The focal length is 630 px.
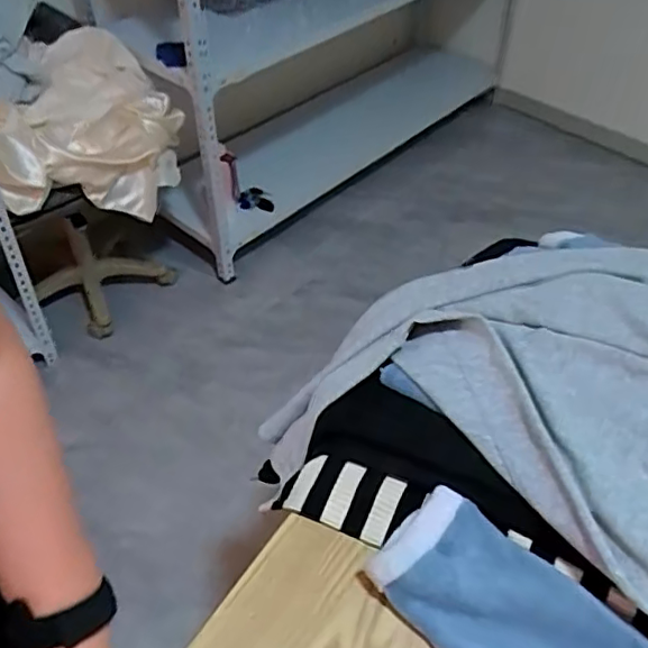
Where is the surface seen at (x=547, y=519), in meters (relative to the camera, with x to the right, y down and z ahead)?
(0.179, 0.157, 0.511)

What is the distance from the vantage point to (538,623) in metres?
0.491

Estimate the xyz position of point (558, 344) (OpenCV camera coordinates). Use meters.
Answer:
(0.220, 0.019, 0.601)

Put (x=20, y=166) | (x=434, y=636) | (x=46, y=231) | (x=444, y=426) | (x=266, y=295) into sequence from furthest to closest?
(x=266, y=295) > (x=46, y=231) > (x=20, y=166) > (x=444, y=426) > (x=434, y=636)

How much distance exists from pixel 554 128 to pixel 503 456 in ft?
6.839

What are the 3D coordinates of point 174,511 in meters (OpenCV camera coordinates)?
(-0.320, 0.402, 1.347)

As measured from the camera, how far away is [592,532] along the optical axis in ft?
1.628

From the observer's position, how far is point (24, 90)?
132.6cm

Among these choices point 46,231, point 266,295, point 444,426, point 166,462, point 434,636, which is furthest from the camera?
point 266,295

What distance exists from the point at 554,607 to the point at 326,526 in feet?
0.637

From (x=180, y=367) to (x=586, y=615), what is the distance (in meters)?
1.271

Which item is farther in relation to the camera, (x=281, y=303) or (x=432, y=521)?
(x=281, y=303)

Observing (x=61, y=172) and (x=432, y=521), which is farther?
(x=61, y=172)

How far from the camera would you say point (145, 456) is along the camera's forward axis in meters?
1.438

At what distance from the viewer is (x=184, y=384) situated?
1587 mm

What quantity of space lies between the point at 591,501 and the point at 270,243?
1.458 meters

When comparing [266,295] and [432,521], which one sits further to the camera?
[266,295]

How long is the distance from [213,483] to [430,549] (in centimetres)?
94.6

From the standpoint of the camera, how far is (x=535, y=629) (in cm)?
49.1

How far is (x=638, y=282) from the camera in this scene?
0.647m

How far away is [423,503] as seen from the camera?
557 millimetres

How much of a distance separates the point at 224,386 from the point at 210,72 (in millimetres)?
736

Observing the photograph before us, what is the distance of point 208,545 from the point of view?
4.232 feet
